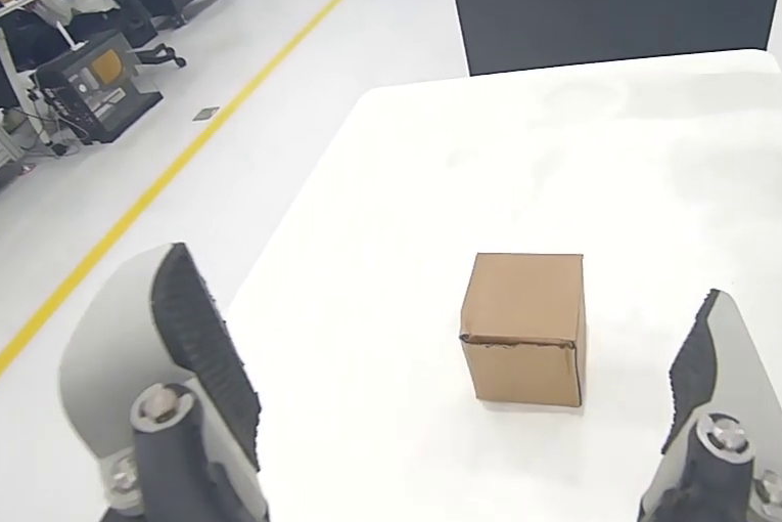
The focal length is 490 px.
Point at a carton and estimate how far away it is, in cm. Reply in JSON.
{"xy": [525, 339], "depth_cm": 32.2}
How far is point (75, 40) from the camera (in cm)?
273.4
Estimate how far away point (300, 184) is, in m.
1.900
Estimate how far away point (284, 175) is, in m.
1.961
